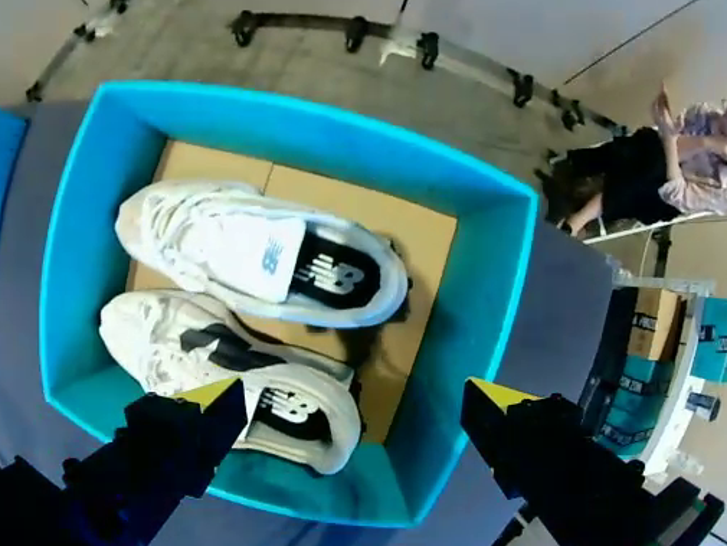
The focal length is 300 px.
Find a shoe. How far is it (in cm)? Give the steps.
Position in the image: (280, 260)
Endpoints: (242, 312), (280, 200)
Size in the image = sqrt((280 - 242)**2 + (312 - 200)**2) = 118 px
Physical size ~ 8.4 cm
Depth = focal length * physical size / size in the image = 300 * 8.4 / 118 = 21.4 cm
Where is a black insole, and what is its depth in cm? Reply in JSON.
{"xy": [340, 277], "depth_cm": 27.0}
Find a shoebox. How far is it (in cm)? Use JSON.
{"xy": [390, 483], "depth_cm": 25.0}
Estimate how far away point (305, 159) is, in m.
0.268
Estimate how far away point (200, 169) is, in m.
0.290
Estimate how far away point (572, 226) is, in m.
0.925
